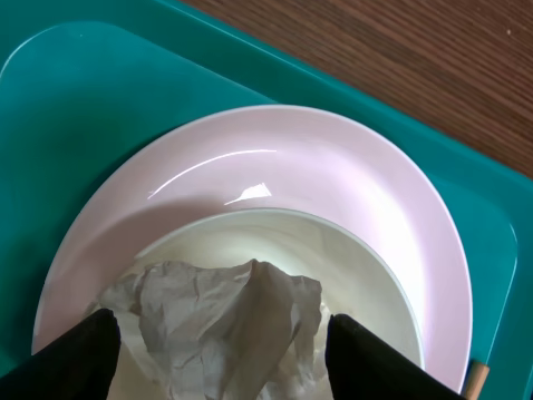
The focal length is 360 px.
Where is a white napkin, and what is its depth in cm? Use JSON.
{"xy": [219, 325], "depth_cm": 9.3}
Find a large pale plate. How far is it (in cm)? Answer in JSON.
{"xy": [279, 155], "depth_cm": 14.7}
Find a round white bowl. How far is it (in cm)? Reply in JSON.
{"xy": [286, 237], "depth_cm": 15.0}
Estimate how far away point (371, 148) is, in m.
0.152
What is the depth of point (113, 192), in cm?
12.8
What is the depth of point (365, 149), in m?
0.152
